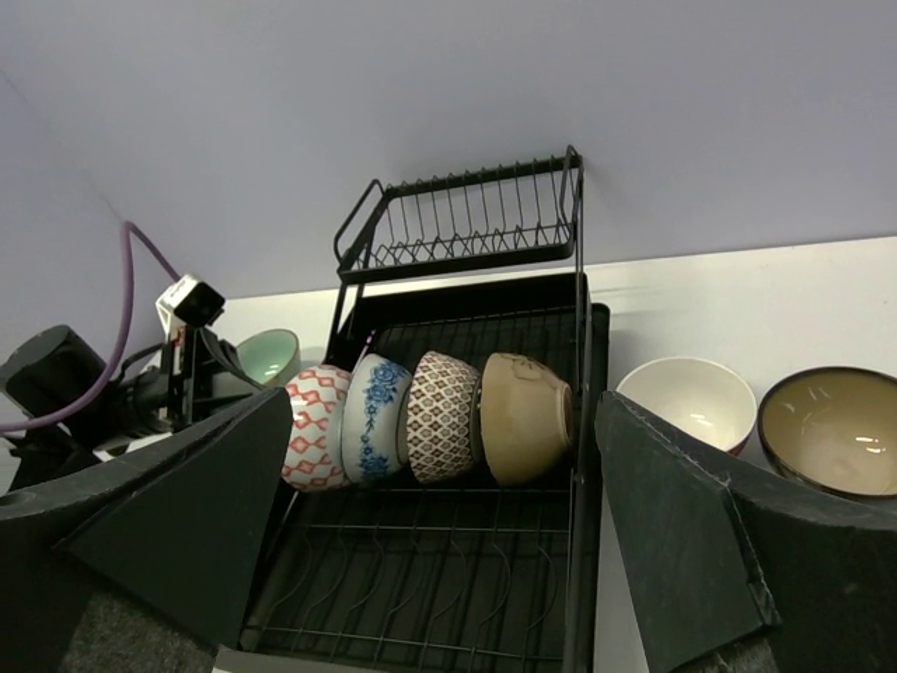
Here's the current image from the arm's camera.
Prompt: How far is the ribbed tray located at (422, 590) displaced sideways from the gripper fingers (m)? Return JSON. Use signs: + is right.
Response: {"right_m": -0.026}

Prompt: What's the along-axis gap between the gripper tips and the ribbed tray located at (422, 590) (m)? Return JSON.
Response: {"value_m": 0.045}

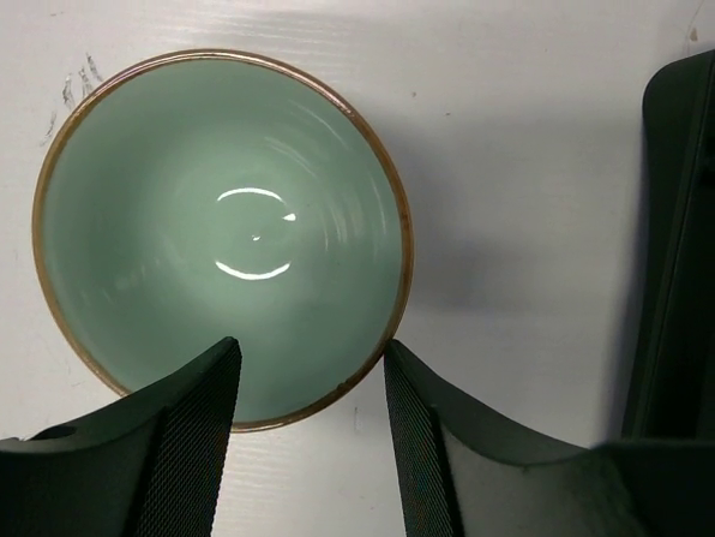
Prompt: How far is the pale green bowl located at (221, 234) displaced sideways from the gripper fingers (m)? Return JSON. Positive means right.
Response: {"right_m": -0.037}

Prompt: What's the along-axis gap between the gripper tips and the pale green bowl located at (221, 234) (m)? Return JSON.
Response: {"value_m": 0.053}

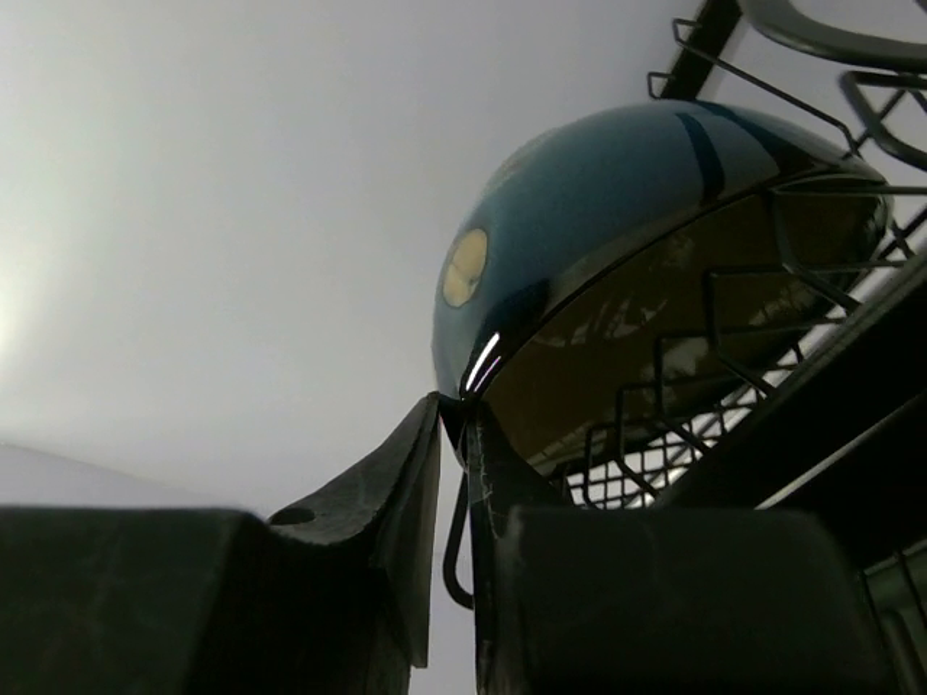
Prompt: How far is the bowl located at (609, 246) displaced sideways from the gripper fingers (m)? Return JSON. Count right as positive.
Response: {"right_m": 0.031}

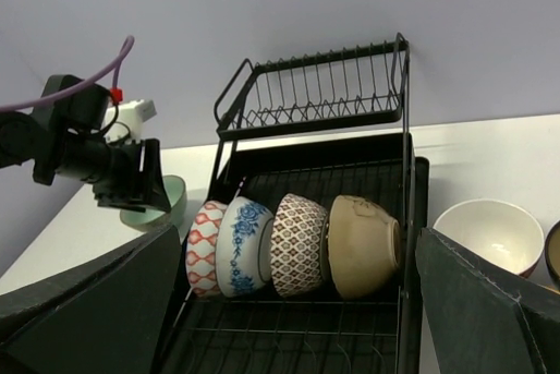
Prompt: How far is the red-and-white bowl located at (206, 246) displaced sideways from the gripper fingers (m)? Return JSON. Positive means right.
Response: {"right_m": -0.111}

